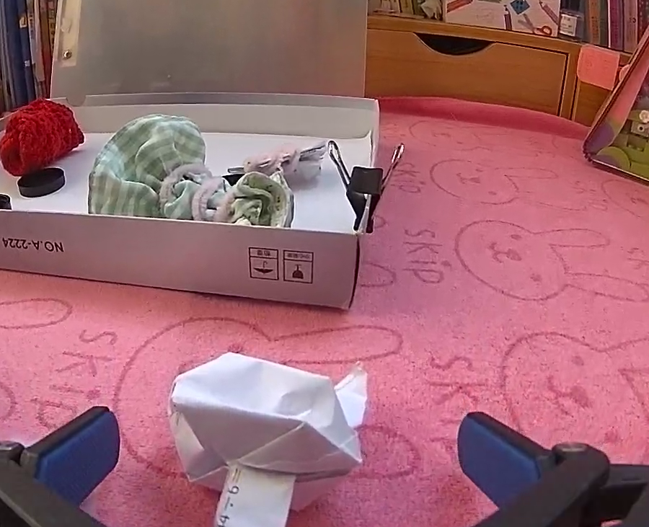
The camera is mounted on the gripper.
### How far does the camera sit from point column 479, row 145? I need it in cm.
43.9 centimeters

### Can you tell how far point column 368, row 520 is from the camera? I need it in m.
0.143 meters

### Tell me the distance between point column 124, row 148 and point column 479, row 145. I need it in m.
0.306 meters

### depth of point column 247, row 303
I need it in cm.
23.0 centimeters

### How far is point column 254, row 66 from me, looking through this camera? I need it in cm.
48.2 centimeters

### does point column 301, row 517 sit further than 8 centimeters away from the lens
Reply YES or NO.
YES

